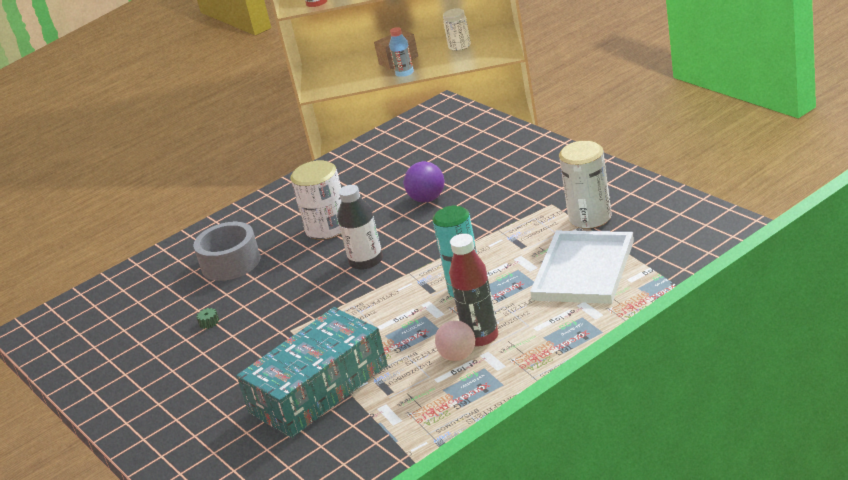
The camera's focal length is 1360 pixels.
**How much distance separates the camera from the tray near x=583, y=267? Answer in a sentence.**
Its depth is about 1.99 m.

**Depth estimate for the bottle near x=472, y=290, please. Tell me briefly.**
Around 1.83 m.

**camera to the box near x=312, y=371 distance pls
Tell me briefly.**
About 1.79 m.

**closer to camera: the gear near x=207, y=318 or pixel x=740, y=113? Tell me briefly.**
The gear near x=207, y=318.

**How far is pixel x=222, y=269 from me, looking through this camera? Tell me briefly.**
About 2.14 m from the camera.

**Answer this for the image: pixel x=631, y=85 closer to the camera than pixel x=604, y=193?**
no

